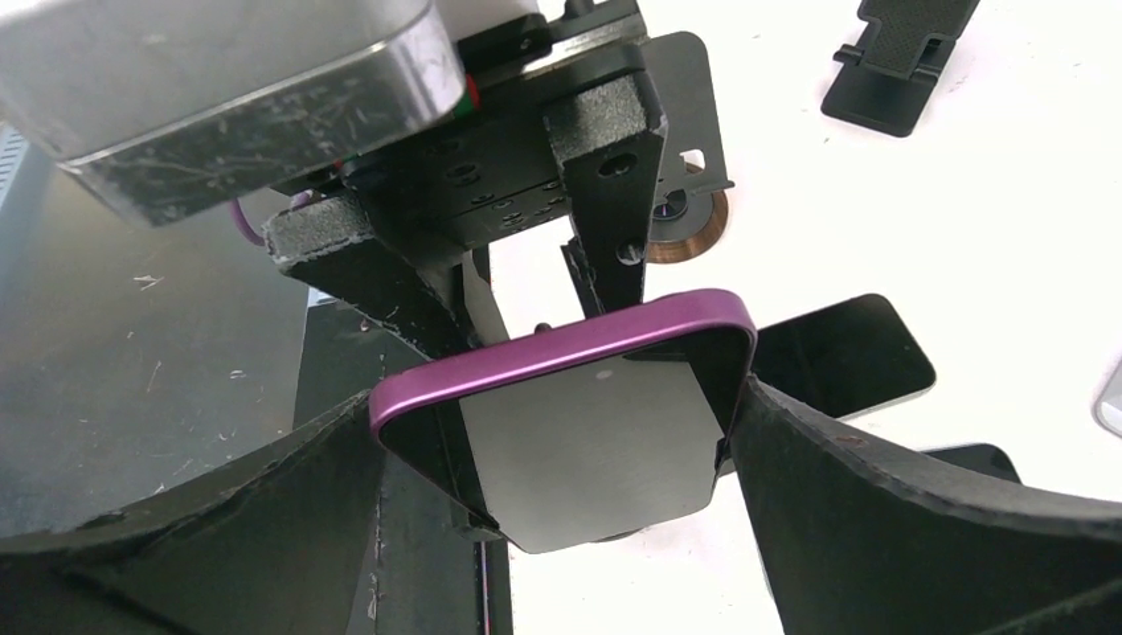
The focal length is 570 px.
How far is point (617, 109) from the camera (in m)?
0.107
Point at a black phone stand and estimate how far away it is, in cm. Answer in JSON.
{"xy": [881, 89], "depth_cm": 44.0}
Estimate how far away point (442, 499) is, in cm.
35.8
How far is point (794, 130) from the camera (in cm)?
45.4
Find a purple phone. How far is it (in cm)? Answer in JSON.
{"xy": [562, 423], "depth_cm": 11.6}
